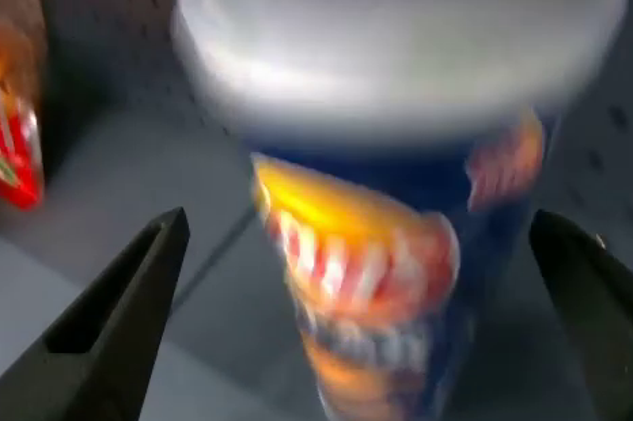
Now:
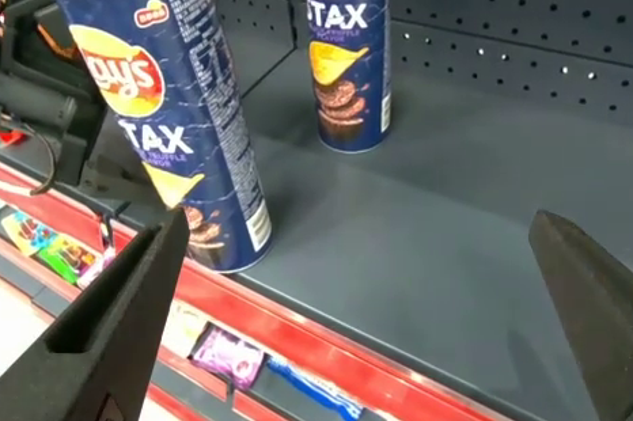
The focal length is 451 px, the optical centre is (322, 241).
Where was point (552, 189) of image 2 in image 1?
out of view
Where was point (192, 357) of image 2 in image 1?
out of view
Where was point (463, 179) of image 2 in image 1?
out of view
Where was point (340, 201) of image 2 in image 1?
out of view
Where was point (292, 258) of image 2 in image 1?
out of view
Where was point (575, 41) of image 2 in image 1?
out of view
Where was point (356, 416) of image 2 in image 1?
out of view
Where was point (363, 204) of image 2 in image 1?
out of view
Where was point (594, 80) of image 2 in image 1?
out of view
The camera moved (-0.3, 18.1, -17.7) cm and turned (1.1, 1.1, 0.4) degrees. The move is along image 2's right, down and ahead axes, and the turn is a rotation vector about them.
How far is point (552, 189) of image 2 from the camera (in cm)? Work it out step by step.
In image 1: out of view, so can't triangulate
Estimated depth ≈ 35.0 cm
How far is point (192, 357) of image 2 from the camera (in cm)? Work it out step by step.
In image 1: out of view, so can't triangulate
Estimated depth ≈ 72.5 cm
